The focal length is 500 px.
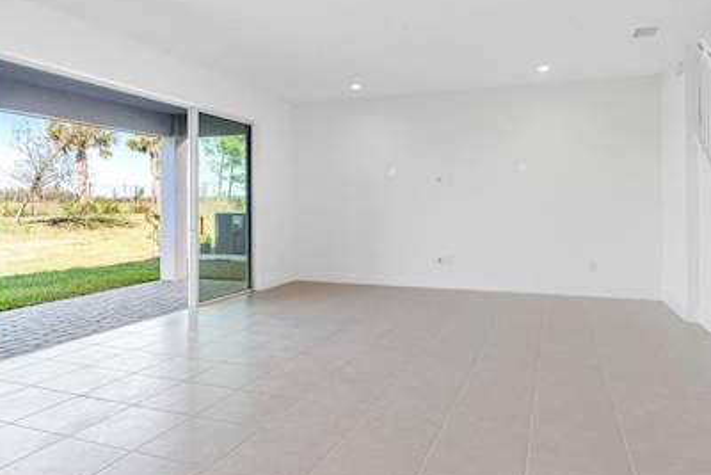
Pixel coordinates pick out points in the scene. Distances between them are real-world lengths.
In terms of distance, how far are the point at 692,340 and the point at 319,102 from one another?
5.65 m

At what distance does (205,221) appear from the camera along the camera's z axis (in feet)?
20.1

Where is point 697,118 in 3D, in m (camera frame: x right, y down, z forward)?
(3.50, -1.23, 5.02)

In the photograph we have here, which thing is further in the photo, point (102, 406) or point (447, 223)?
point (447, 223)

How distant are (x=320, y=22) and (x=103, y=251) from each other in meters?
8.17

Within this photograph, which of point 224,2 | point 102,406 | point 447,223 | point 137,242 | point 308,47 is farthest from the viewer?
point 137,242

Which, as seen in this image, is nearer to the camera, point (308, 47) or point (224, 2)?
point (224, 2)

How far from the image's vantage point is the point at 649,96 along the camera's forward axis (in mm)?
6126

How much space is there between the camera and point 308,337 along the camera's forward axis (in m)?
4.72

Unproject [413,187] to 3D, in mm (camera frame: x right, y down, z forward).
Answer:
(844, -753, 7271)

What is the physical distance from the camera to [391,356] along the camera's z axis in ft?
13.6

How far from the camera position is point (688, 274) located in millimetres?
5172

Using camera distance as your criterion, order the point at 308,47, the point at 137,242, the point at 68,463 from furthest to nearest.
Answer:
the point at 137,242, the point at 308,47, the point at 68,463

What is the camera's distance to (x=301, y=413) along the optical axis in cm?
308

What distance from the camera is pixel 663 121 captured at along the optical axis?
6.02m

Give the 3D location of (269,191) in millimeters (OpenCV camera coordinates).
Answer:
(-1260, -697, 7240)

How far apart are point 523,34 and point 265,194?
408 centimetres

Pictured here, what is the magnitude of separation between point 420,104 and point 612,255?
3276mm

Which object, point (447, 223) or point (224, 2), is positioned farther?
point (447, 223)

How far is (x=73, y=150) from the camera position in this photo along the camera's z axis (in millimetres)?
9751

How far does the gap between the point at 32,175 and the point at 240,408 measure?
843cm

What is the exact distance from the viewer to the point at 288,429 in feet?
9.44

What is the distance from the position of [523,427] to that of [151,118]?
7.14 m
